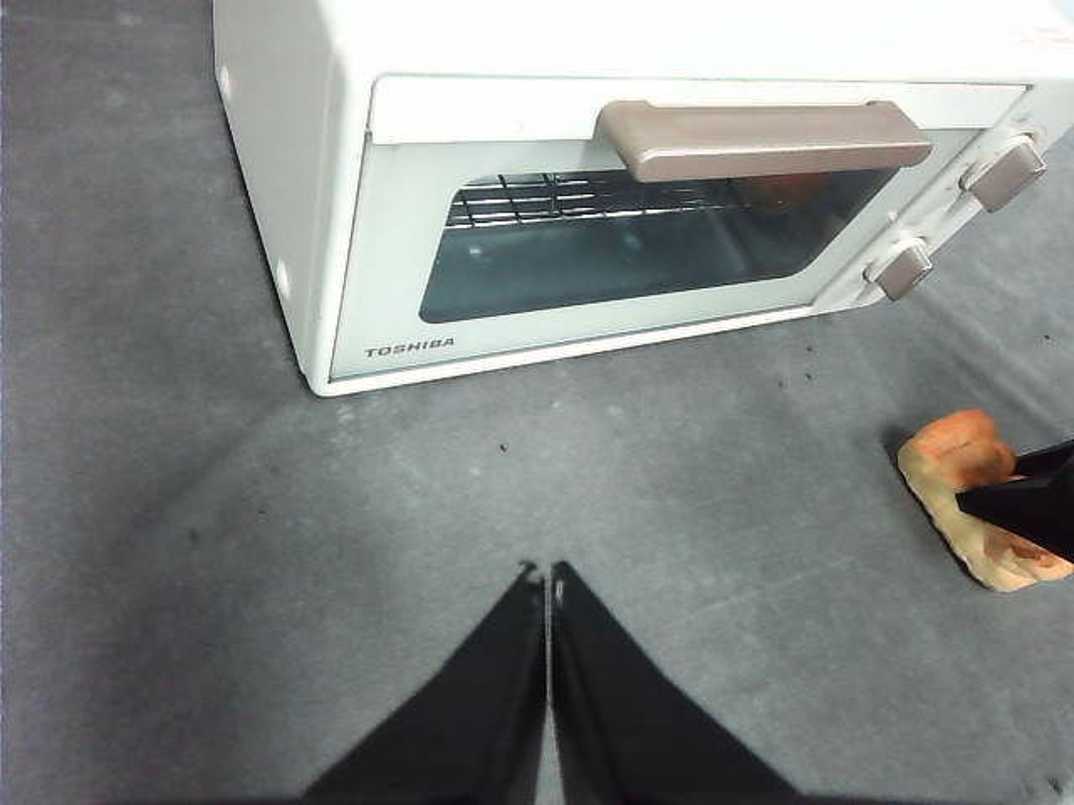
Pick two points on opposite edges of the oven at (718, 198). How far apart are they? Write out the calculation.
Real size ≈ 37.5 cm
Endpoints: (250, 198), (1014, 198)
Apparent size = 1014 - 250 = 764 px
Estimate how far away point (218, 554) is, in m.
0.317
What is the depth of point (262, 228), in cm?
36.5
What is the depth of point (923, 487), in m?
0.447
